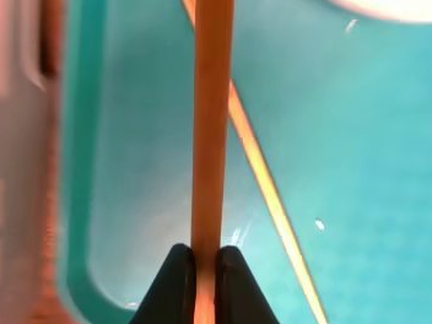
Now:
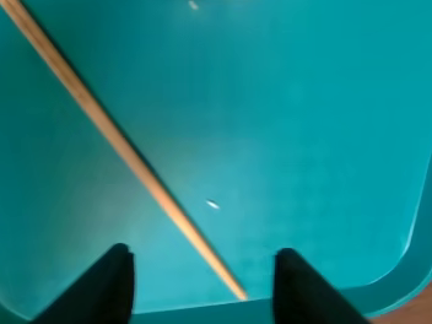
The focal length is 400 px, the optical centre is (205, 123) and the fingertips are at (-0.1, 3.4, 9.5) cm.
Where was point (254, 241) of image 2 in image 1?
[349, 273]
